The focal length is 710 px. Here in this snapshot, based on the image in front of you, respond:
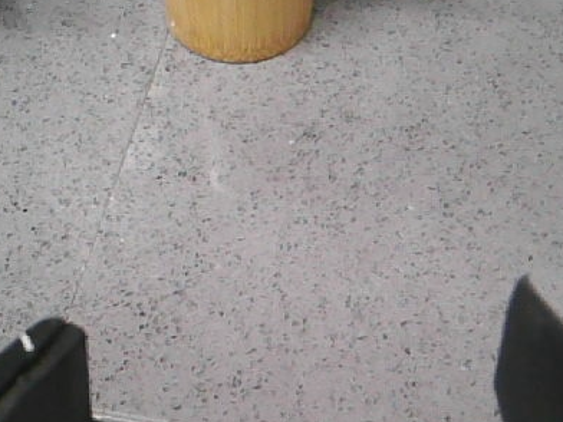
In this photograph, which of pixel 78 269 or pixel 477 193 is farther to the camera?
pixel 477 193

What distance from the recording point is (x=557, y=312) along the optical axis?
0.960 feet

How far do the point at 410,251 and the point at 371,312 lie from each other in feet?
0.111

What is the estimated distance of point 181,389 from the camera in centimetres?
27.1

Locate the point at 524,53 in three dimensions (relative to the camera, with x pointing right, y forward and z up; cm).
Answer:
(12.8, 36.9, 8.3)

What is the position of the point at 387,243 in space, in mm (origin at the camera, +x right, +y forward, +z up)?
(46, 308, -14)

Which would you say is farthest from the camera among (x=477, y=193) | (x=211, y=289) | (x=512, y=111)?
(x=512, y=111)

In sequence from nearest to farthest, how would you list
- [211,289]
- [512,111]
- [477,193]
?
1. [211,289]
2. [477,193]
3. [512,111]

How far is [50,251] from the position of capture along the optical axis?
0.991 feet

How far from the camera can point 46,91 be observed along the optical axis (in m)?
0.349

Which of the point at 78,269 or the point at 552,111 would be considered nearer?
the point at 78,269

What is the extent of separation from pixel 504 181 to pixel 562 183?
2.6 centimetres

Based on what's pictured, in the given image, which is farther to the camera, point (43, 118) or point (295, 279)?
point (43, 118)

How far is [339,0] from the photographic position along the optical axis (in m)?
0.388

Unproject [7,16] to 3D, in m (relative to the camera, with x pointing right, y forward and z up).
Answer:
(-0.147, 0.375, 0.105)

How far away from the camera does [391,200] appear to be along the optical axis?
0.319 metres

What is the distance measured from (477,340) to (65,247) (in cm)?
17.4

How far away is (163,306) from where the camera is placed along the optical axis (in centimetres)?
28.9

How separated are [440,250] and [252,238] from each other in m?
0.081

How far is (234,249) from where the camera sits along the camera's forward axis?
0.304 metres

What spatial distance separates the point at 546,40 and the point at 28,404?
35.0cm

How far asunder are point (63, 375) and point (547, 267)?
0.246 meters

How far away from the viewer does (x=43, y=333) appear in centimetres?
10.6
